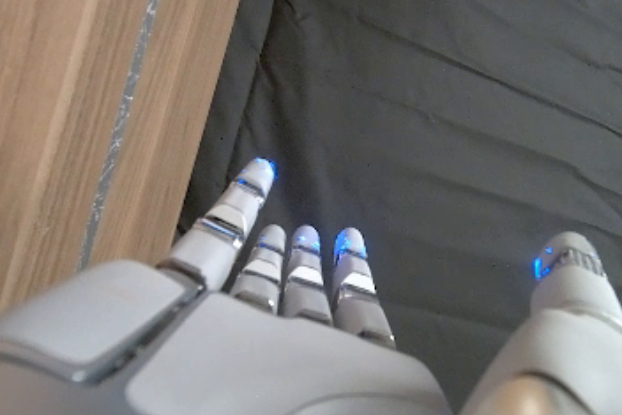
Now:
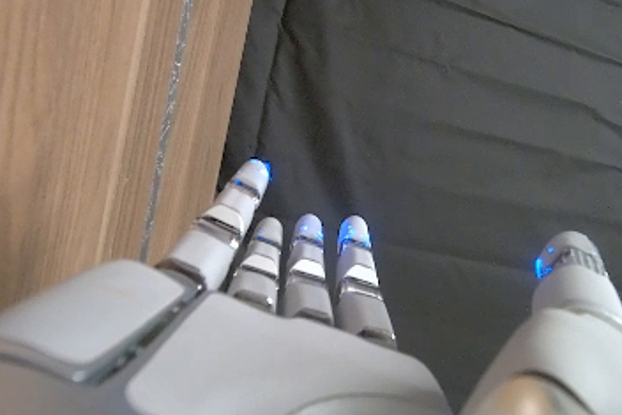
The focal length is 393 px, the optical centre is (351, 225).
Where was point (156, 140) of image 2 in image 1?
[94, 181]
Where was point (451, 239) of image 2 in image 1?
[428, 293]
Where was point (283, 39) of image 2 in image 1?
[260, 76]
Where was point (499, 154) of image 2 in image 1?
[479, 207]
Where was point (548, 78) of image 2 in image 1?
[530, 134]
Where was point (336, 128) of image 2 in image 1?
[312, 170]
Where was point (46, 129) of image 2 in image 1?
out of view
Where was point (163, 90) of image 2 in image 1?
[107, 126]
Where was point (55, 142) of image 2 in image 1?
out of view
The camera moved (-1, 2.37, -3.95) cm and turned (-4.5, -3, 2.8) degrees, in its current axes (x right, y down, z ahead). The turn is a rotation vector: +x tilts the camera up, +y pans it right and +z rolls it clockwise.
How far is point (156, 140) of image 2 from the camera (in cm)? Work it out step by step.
In image 1: (94, 181)
Lens distortion: small
Without the rotation = (94, 181) rotated by (4.5, 3, -2.8) degrees = (117, 163)
Disparity in x = 117 − 156 = -39 px
Pixels from centre = 117 − 351 = -234 px
Depth = (focal length × move right − pixels from centre × move ahead) / disparity = (393 × (-1) − (-234) × (-3.95)) / (-39) = (-393 − 924.3) / (-39) = -1317.3 / (-39) = 33.8 cm
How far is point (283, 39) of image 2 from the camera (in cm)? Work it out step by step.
In image 1: (260, 76)
Lens distortion: small, but non-square pixels can throw off triangulation
Estimated depth ≈ 62.1 cm
